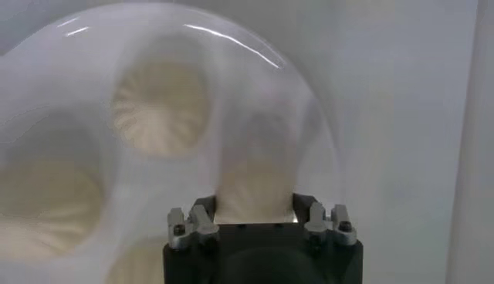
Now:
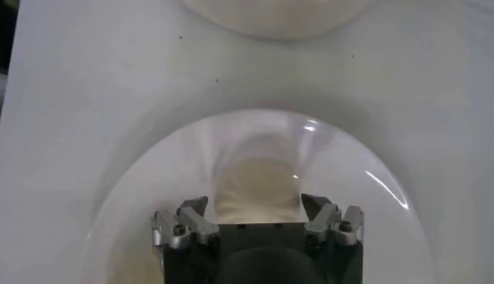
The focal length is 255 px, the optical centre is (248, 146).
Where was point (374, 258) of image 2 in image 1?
[288, 173]
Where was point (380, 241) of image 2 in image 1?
[295, 156]
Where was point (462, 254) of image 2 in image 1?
[374, 172]
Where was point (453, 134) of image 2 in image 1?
[381, 55]
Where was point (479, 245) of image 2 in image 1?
[389, 164]
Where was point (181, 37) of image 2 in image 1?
out of view
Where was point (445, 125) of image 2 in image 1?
[374, 44]
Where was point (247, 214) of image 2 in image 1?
[153, 125]
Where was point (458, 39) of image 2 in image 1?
out of view
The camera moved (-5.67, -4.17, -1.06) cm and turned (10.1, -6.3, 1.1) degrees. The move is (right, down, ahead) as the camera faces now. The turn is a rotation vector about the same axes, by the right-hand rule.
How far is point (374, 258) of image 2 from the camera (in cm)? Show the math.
In image 1: (288, 173)
Lens distortion: small
Without the rotation = (288, 173) rotated by (-10.1, 6.3, -1.1) degrees = (320, 220)
Shift in x = 320 − 374 = -54 px
Pixels from centre = 320 − 248 = 72 px
Depth = (focal length × move right − pixels from centre × move ahead) ÷ shift = (255 × (-5.67) − 72 × (-1.06)) ÷ (-54) = (-1445.85 − (-76.32)) ÷ (-54) = -1369.53 ÷ (-54) = 25.4 cm
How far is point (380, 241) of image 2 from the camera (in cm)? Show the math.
In image 1: (295, 156)
Lens distortion: small
Without the rotation = (295, 156) rotated by (-10.1, 6.3, -1.1) degrees = (327, 202)
Shift in x = 327 − 380 = -53 px
Pixels from centre = 327 − 248 = 79 px
Depth = (focal length × move right − pixels from centre × move ahead) ÷ shift = (255 × (-5.67) − 79 × (-1.06)) ÷ (-53) = (-1445.85 − (-83.74)) ÷ (-53) = -1362.11 ÷ (-53) = 25.7 cm
